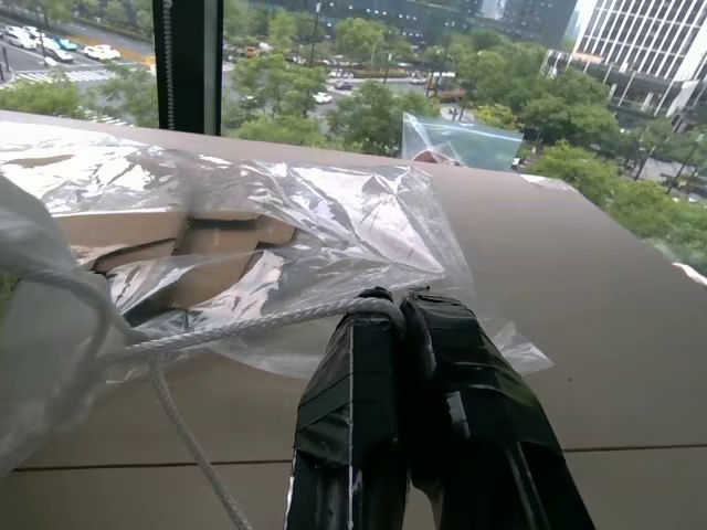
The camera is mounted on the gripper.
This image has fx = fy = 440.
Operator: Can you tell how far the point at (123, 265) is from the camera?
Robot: ~218 mm
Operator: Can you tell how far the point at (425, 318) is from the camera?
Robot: ~76 mm
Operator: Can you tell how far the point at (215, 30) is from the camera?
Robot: ~717 mm
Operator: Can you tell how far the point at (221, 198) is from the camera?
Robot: ~286 mm
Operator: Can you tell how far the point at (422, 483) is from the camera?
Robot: ~66 mm
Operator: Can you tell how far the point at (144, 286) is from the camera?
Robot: ~209 mm
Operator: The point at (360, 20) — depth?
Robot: ~881 mm
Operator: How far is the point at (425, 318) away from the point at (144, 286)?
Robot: ~173 mm
